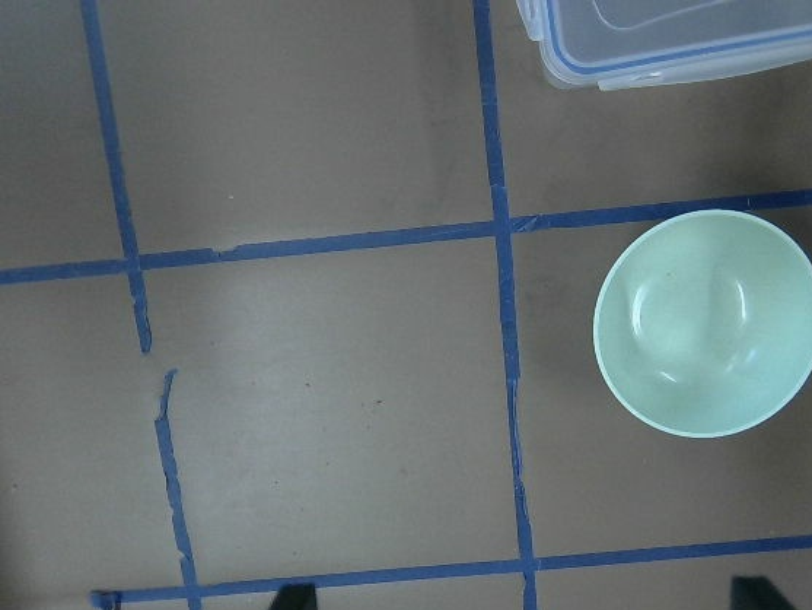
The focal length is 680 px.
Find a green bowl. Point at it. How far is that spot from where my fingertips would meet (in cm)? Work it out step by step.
Where the fingertips would meet: at (519, 594), depth ≈ 16.0 cm
Green bowl: at (707, 320), depth ≈ 44.8 cm
Forward = object depth − fingertip depth = 44.8 − 16.0 = 28.8 cm
Right of the fingertips ≈ 14.5 cm
Down from the fingertips ≈ -7.7 cm
Total distance = √(forward² + right² + down²) = √(28.8² + 14.5² + (-7.7)²) = 33.2 cm
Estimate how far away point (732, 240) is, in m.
0.413
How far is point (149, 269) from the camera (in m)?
0.451
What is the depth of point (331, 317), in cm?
45.5
